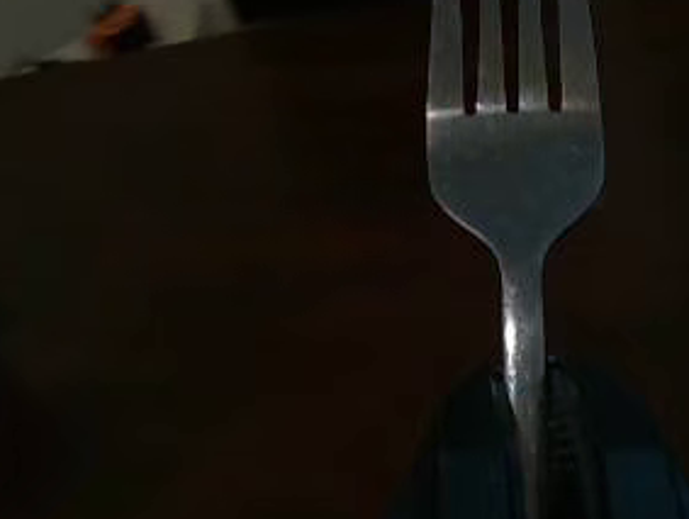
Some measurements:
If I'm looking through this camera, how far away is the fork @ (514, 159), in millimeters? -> The fork @ (514, 159) lies at roughly 120 mm from the camera.
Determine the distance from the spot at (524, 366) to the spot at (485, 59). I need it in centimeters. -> The straight-line distance between the spot at (524, 366) and the spot at (485, 59) is 4.5 cm.
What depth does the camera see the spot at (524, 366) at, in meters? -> Seen from the camera, the spot at (524, 366) lies at a depth of 0.102 m.
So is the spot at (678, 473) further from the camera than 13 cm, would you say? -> no
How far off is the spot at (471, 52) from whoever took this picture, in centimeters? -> The estimated depth of the spot at (471, 52) from the camera is 13.1 cm.
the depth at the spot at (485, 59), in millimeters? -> The z-distance from the camera to the spot at (485, 59) is 128 mm.
